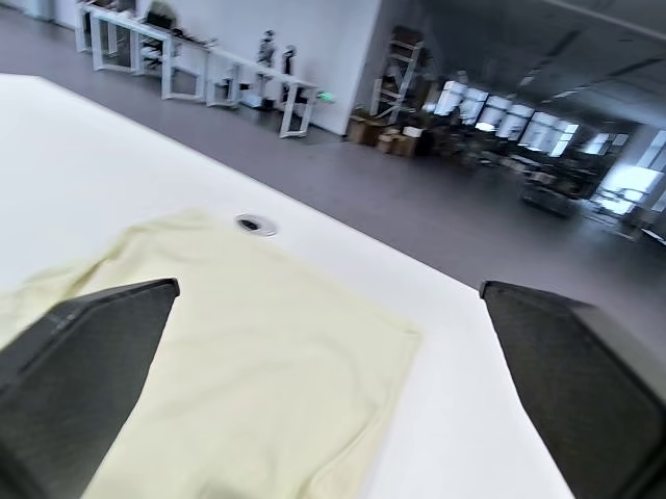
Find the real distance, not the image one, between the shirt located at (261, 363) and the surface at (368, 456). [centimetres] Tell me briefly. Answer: Best guess: 10 cm.
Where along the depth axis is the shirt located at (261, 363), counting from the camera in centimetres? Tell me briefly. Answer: Around 25 cm.
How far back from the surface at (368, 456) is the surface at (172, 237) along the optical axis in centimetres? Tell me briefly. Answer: About 14 cm.
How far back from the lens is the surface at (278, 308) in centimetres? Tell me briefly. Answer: About 31 cm from the camera.
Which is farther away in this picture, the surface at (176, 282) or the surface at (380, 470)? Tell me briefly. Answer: The surface at (380, 470) is farther.
